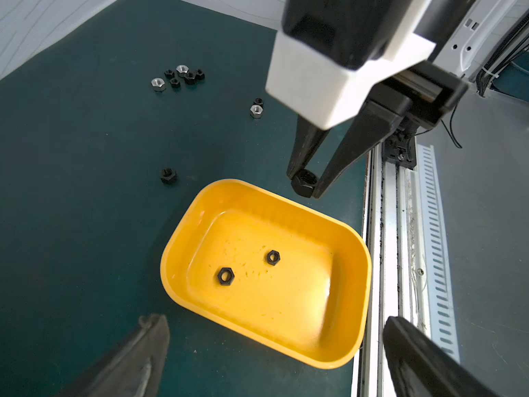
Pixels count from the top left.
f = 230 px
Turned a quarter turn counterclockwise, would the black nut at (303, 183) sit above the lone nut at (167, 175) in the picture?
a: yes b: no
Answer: a
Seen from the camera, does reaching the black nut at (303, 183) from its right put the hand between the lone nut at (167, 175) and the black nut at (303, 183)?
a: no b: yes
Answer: a
